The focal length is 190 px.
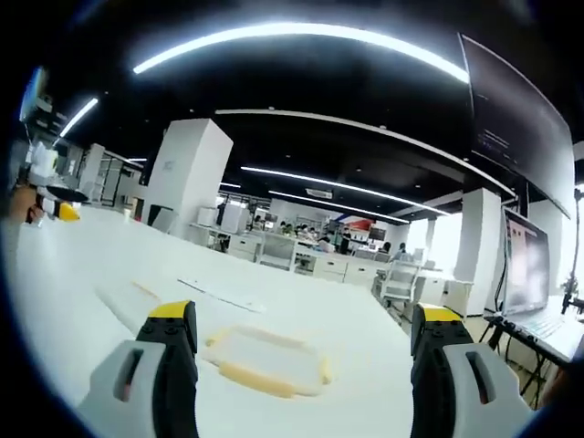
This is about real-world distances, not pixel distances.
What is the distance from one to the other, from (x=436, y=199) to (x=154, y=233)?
233.42 inches

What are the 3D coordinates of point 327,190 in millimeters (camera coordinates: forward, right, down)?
(5188, 663, -881)

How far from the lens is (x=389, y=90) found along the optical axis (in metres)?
1.80

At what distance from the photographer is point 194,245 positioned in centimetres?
110.2

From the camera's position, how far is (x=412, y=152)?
2921mm

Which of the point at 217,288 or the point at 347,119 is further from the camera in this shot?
the point at 347,119

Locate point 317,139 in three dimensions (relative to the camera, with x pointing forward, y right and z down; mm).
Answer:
(3382, 267, -1569)

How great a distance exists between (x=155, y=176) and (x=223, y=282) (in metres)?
3.49

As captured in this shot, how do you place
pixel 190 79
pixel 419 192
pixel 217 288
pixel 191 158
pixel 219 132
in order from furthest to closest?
pixel 419 192 > pixel 219 132 > pixel 191 158 > pixel 190 79 > pixel 217 288

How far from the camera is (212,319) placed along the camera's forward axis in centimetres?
36.8

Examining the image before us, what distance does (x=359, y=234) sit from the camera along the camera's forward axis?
5137 mm

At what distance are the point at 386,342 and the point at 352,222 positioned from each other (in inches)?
193.39

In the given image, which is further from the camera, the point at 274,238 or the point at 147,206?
the point at 147,206

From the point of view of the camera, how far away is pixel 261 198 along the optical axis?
17.796 ft

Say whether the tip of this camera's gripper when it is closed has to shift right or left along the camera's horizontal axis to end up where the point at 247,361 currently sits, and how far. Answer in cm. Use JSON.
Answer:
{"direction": "left", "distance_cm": 10.8}

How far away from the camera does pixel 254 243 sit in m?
2.53

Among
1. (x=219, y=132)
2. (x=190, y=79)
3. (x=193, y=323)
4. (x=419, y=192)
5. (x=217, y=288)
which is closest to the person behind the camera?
(x=193, y=323)

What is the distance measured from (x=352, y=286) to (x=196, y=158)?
310.5 cm

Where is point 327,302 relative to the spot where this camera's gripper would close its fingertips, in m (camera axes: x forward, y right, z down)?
(0.563, 0.082, 0.252)

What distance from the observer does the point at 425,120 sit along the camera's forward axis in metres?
2.05

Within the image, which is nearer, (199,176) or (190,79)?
(190,79)

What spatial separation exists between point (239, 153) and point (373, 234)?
4202mm

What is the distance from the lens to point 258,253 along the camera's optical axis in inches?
95.92

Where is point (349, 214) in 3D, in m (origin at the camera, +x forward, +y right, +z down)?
(5.196, 1.269, -0.208)

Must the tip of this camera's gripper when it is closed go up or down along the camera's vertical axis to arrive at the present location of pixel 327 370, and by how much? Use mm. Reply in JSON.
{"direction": "down", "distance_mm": 222}

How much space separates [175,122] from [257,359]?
427.8 centimetres

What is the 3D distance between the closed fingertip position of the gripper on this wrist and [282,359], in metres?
0.27
